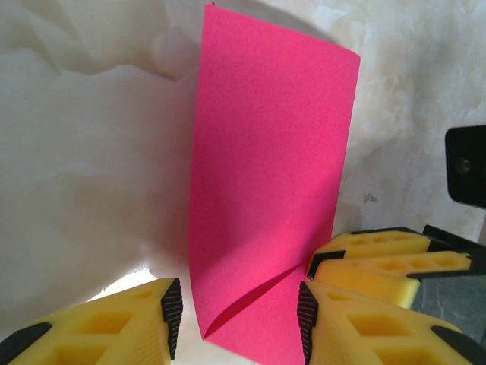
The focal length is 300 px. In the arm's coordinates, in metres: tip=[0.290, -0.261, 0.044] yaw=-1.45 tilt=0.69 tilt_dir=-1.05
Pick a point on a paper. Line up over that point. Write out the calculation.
Paper: pixel (276, 93)
Spot straight below the gripper: (192, 259)
Gap right in the picture ≈ 0.037 m
Gap up in the picture ≈ 0.064 m
Picture right, in the arm's axes = (cos(yaw), sin(yaw)) = (cos(-1.45), sin(-1.45)) = (0.121, -0.993)
Picture up, in the arm's axes = (-sin(yaw), cos(yaw)) = (0.993, 0.121)
Move = gap right · picture right + gap up · picture up = 0.037 · (0.121, -0.993) + 0.064 · (0.993, 0.121) = (0.068, -0.029) m
New position = tip + move = (0.290, -0.261) + (0.068, -0.029) = (0.358, -0.290) m
Distance to move = √(0.068² + (-0.029)²) = 0.074 m
Lined up to begin with (within 0.02 m)? 0.074 ≥ 0.02, so no
